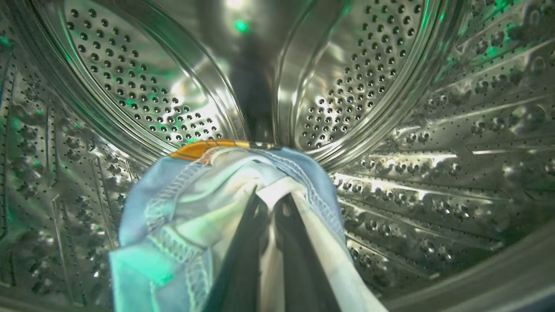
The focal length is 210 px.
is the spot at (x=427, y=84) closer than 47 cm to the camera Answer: Yes.
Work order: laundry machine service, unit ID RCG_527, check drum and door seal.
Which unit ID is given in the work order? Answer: RCG_527
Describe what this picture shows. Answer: The view looks into a shiny metal drum with perforated walls and raised paddles. A dark two-fingered gripper is holding a bundle of light blue and white fabric with visible stitching, and there is an orange patch at its top edge. Green light reflects off the metal in places.
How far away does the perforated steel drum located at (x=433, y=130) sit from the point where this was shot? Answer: 27.5 cm.
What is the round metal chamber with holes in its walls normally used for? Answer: Washing or drying laundry
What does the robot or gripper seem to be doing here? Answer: It seems to be loading or unloading laundry from a machine.
